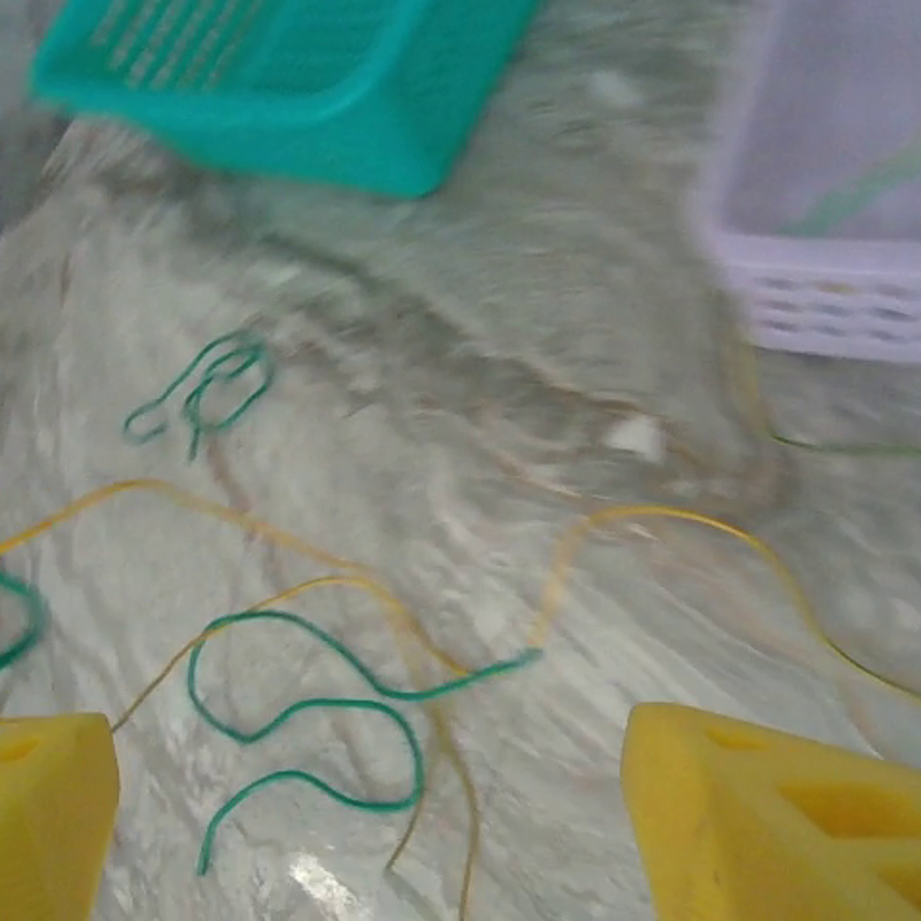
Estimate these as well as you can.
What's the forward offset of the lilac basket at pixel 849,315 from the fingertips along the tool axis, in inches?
That'd be 6.2 in.
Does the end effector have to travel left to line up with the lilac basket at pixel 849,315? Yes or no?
No.
